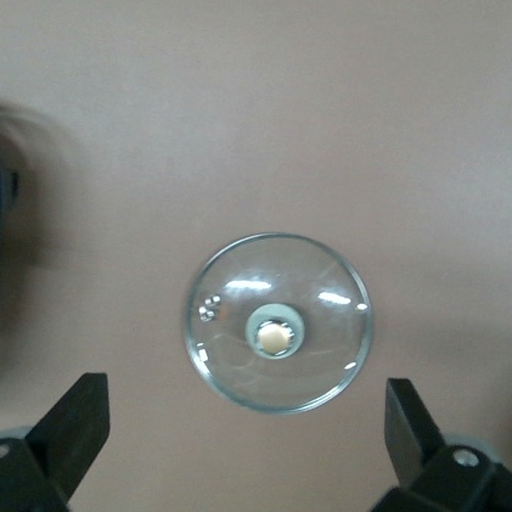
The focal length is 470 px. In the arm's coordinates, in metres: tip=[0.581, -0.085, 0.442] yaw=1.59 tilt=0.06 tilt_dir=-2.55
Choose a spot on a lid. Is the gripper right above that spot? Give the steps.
Lid: at (277, 332)
Spot straight below the gripper: (280, 259)
Offset right in the picture ≈ -0.004 m
Offset up in the picture ≈ -0.080 m
Picture right, in the arm's axes = (cos(yaw), sin(yaw)) = (cos(1.59), sin(1.59)) = (-0.019, 1.000)
Picture up, in the arm's axes = (-sin(yaw), cos(yaw)) = (-1.000, -0.019)
Move = offset right · picture right + offset up · picture up = -0.004 · (-0.019, 1.000) + (-0.080) · (-1.000, -0.019) = (0.080, -0.002) m
Goal = tip + move = (0.581, -0.085) + (0.080, -0.002) = (0.661, -0.087) m
Distance to move = √(0.080² + (-0.002)²) = 0.080 m
Lined up (within 0.02 m)? 0.080 ≥ 0.02, so no
